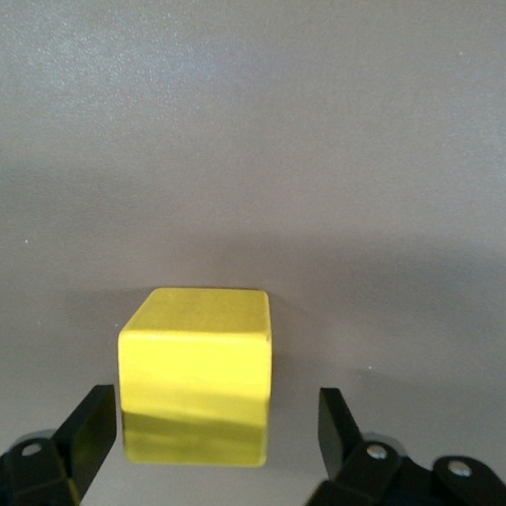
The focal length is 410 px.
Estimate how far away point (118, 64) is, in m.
0.158
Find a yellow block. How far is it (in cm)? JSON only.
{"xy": [196, 345], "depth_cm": 13.0}
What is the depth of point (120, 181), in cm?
16.8
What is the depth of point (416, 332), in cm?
17.8
